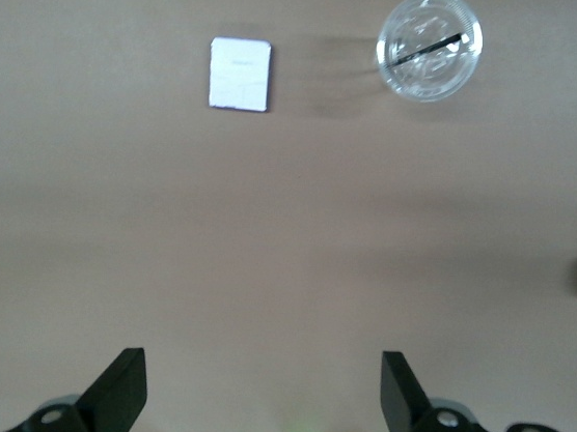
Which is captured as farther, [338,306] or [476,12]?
[338,306]

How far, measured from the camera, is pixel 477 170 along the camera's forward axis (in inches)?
21.64

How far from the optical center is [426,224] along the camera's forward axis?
0.57 m

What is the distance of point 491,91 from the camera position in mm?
521

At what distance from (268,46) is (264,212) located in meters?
0.22

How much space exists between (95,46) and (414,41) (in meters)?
0.40

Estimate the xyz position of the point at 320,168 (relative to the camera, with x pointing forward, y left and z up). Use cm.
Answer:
(55.8, -4.4, 6.6)

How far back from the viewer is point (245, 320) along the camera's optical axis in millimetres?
626

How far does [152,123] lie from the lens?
0.55 m

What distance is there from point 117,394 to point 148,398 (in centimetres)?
62.7

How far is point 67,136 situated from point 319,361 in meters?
0.50

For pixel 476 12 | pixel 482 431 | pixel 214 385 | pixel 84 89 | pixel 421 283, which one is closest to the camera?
pixel 482 431

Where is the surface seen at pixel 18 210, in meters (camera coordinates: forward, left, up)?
(0.591, 0.397, 0.008)

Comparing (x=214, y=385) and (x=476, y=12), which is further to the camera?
(x=214, y=385)

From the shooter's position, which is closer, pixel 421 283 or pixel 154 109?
pixel 154 109

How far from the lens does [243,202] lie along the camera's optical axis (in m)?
0.57

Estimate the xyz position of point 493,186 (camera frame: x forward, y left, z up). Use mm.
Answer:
(555, -287, 41)

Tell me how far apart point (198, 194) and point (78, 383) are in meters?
0.40

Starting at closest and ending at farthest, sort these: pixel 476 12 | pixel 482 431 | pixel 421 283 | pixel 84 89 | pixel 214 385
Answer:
1. pixel 482 431
2. pixel 476 12
3. pixel 84 89
4. pixel 421 283
5. pixel 214 385

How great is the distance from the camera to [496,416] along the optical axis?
65.8 centimetres

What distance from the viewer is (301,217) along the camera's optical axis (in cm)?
57.8

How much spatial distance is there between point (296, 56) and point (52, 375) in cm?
63.8

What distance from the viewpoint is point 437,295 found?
1.978 feet
